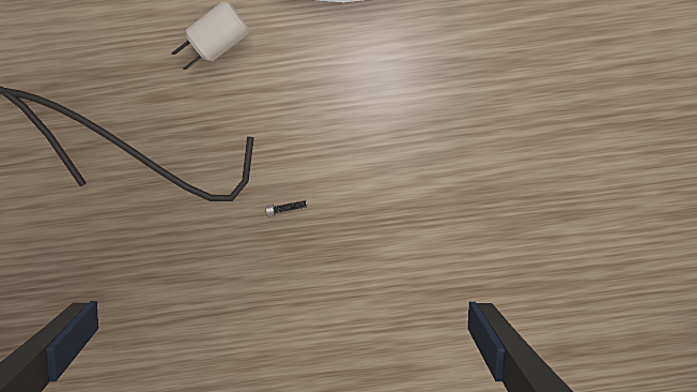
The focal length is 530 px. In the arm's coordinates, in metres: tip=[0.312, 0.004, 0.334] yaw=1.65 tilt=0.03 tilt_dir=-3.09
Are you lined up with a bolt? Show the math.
Bolt: at (285, 206)
Where the gripper would land: (307, 160)
Offset right in the image ~ -0.016 m
Offset up in the image ~ -0.033 m
Image right, in the arm's axes = (cos(yaw), sin(yaw)) = (cos(1.65), sin(1.65)) = (-0.079, 0.997)
Image up, in the arm's axes = (-sin(yaw), cos(yaw)) = (-0.997, -0.079)
Move = offset right * image right + offset up * image up = -0.016 * (-0.079, 0.997) + (-0.033) * (-0.997, -0.079) = (0.034, -0.013) m
New position = tip + move = (0.312, 0.004) + (0.034, -0.013) = (0.346, -0.009) m
Length of the move = sqrt(0.034**2 + (-0.013)**2) = 0.036 m
Lined up (within 0.02 m)? 0.036 >= 0.02, so no
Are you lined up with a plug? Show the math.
Plug: at (215, 34)
Where the gripper would land: (307, 160)
Offset right in the image ~ -0.059 m
Offset up in the image ~ 0.089 m
Image right, in the arm's axes = (cos(yaw), sin(yaw)) = (cos(1.65), sin(1.65)) = (-0.079, 0.997)
Image up, in the arm's axes = (-sin(yaw), cos(yaw)) = (-0.997, -0.079)
Move = offset right * image right + offset up * image up = -0.059 * (-0.079, 0.997) + 0.089 * (-0.997, -0.079) = (-0.084, -0.066) m
New position = tip + move = (0.312, 0.004) + (-0.084, -0.066) = (0.228, -0.062) m
Length of the move = sqrt((-0.084)**2 + (-0.066)**2) = 0.107 m
Lined up (within 0.02 m)? 0.107 >= 0.02, so no
